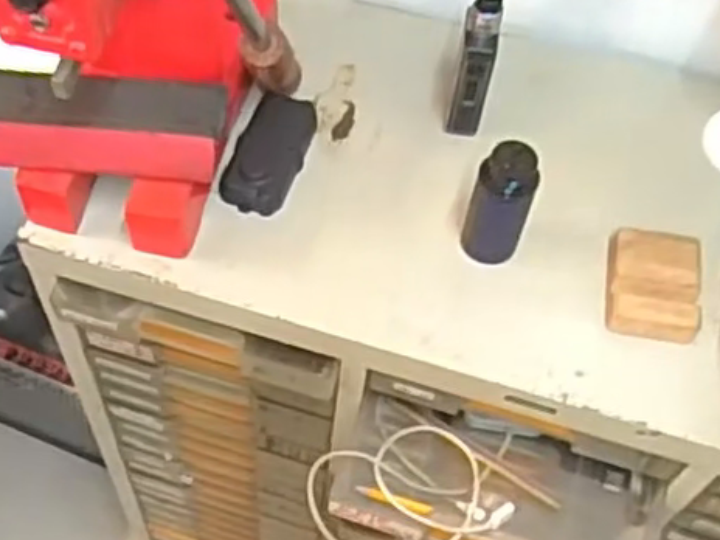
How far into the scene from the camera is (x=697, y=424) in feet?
2.226

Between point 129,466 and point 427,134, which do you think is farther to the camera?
point 129,466

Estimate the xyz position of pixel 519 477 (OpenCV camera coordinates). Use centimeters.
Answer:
(12.4, 16.4, 77.2)

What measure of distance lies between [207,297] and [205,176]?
9.1 centimetres

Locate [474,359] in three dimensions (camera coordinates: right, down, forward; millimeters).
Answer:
(79, 64, 694)

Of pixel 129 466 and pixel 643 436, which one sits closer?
pixel 643 436

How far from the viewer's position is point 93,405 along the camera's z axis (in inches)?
37.60

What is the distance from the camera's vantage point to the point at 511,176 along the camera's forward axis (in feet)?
2.215

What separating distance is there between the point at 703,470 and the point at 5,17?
21.55 inches

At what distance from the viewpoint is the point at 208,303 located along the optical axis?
2.342 ft

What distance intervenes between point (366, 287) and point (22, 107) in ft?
0.933

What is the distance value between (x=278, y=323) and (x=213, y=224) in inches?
3.67

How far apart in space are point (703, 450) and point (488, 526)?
0.155m

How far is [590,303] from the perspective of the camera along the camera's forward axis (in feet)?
2.384

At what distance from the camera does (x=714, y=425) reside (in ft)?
2.225

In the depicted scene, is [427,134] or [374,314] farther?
[427,134]

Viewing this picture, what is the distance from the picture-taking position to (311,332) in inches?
28.07

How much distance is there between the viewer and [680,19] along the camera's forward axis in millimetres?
839

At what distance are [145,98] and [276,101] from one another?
0.120m

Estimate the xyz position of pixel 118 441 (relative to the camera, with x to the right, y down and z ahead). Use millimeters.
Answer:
(-263, 186, 1025)

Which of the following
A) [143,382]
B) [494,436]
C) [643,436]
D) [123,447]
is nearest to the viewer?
[643,436]

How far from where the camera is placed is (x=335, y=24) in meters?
0.862

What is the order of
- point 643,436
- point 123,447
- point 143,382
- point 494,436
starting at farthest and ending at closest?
point 123,447, point 143,382, point 494,436, point 643,436
